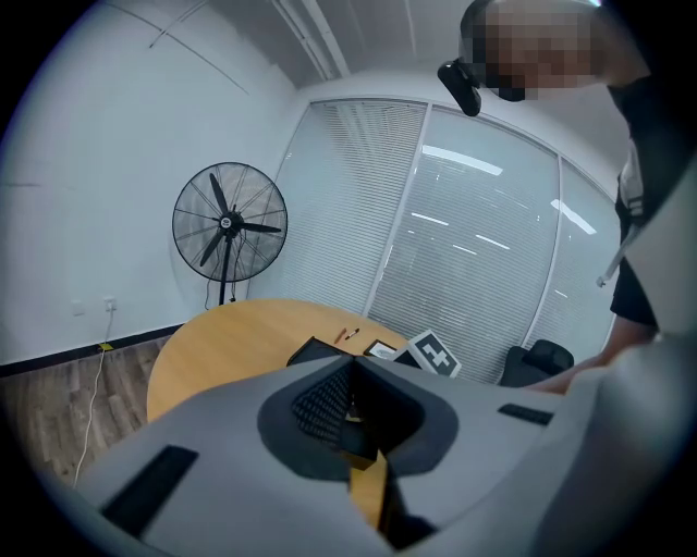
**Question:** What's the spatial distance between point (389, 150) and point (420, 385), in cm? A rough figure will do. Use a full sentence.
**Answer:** Measured in 3D, the distance from point (389, 150) to point (420, 385) is 131 cm.

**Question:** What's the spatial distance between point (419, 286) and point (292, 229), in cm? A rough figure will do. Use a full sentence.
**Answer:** Measured in 3D, the distance from point (419, 286) to point (292, 229) is 100 cm.

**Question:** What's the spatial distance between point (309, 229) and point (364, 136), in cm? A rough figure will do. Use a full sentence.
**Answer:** Measured in 3D, the distance from point (309, 229) to point (364, 136) is 82 cm.

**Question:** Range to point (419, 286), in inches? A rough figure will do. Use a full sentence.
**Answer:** The distance from the camera to point (419, 286) is 37 in.

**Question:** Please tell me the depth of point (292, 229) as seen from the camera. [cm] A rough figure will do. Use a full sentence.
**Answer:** Seen from the camera, point (292, 229) lies at a depth of 120 cm.

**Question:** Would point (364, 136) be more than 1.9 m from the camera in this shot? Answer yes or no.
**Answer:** No.

